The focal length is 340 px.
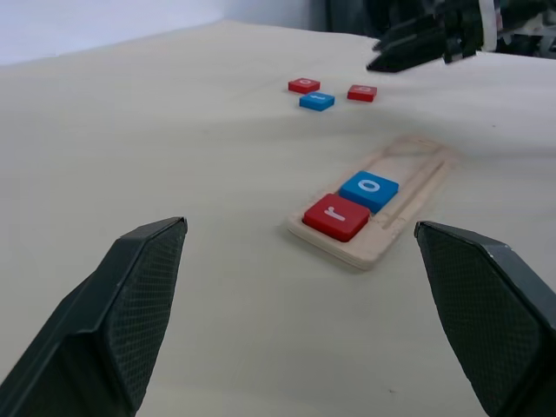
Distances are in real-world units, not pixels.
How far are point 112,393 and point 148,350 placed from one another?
0.013m

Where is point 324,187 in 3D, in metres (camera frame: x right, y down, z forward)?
(0.035, -0.018, 0.261)

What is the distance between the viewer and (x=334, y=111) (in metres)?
0.384

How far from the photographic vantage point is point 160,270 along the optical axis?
8.0cm

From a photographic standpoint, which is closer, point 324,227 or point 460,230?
point 460,230

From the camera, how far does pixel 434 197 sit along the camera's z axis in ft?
0.793

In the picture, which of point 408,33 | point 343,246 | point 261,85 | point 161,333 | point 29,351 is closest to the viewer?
point 29,351

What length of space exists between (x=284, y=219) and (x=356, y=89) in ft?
0.827

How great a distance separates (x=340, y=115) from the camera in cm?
37.5

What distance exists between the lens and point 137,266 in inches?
2.72

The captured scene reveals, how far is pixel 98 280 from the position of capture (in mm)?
65

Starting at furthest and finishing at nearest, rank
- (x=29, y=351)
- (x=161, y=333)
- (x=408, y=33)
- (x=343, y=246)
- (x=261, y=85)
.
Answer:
(x=261, y=85) → (x=408, y=33) → (x=343, y=246) → (x=161, y=333) → (x=29, y=351)

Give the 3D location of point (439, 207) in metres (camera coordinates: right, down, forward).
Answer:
(0.110, -0.003, 0.233)

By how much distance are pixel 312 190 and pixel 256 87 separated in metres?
0.260

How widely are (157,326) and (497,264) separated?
0.249 ft

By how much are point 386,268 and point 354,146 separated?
152 millimetres

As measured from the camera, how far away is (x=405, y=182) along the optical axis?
0.824 ft

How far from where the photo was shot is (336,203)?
212 millimetres

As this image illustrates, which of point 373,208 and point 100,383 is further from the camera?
point 373,208

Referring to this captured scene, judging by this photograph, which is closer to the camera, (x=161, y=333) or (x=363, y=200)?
(x=161, y=333)

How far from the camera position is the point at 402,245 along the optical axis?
0.697ft

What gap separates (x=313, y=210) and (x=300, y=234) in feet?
0.053

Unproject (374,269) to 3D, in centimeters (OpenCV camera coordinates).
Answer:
(5.4, 3.3, 19.4)
